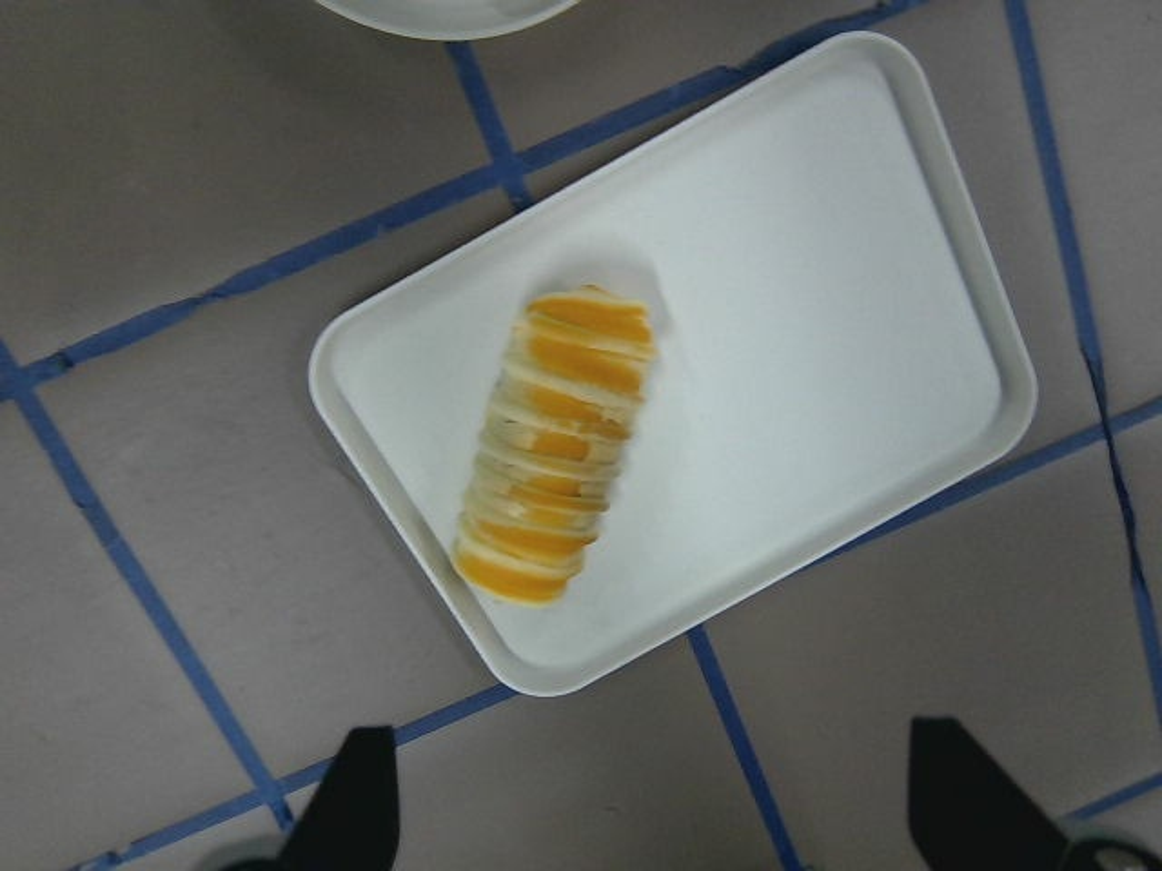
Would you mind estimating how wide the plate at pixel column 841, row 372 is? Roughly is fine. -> 0.30 m
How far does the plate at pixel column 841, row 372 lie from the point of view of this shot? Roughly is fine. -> 0.41 m
